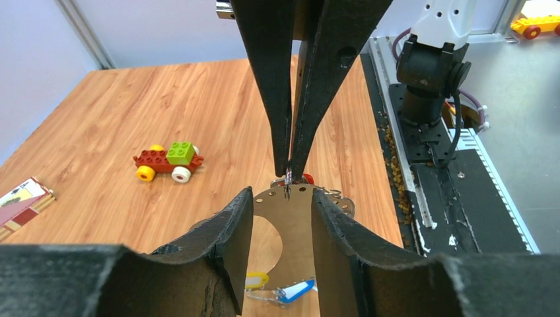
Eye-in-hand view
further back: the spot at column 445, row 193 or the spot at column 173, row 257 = The spot at column 445, row 193.
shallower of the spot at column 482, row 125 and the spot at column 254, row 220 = The spot at column 254, row 220.
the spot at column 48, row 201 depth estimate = 0.457 meters.
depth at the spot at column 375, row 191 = 0.410 meters.
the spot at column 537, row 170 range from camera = 0.403 meters.
